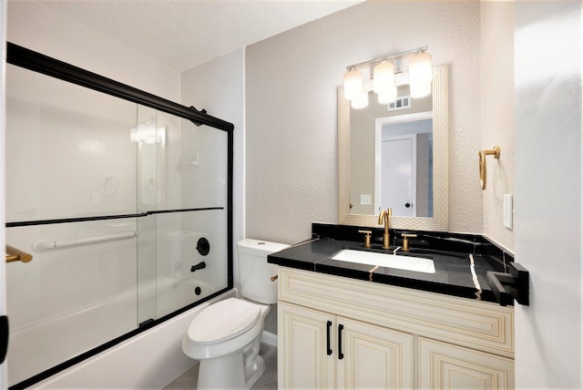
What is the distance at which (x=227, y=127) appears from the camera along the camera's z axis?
6.89 ft

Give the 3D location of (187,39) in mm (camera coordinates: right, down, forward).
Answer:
(-810, -1206, 2002)

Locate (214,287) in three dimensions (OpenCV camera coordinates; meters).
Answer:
(-0.62, 0.75, 2.09)

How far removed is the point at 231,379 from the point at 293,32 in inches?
89.4

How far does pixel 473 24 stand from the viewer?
131 centimetres

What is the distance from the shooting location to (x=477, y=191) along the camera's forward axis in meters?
1.31

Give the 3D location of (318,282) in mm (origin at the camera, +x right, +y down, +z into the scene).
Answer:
(121, 397, 1165)

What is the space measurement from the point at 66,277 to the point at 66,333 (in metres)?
0.35

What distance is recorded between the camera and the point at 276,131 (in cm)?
194

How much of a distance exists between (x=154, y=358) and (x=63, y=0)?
7.47ft

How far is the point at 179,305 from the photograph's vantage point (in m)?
1.85

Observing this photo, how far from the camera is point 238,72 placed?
84.2 inches

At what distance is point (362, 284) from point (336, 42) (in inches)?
59.7

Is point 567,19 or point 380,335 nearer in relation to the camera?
point 567,19

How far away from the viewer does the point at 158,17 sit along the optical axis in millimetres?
1761

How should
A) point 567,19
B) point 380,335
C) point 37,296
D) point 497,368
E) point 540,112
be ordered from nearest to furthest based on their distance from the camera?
1. point 567,19
2. point 540,112
3. point 497,368
4. point 380,335
5. point 37,296

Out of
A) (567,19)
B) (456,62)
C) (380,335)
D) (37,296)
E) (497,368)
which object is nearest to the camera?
(567,19)

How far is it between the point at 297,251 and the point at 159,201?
1.15 m

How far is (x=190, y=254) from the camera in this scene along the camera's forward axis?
6.78 ft

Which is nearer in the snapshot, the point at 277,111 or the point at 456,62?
the point at 456,62

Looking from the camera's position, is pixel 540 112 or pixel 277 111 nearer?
pixel 540 112

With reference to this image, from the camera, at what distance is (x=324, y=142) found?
174cm

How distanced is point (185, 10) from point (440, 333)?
2252 millimetres
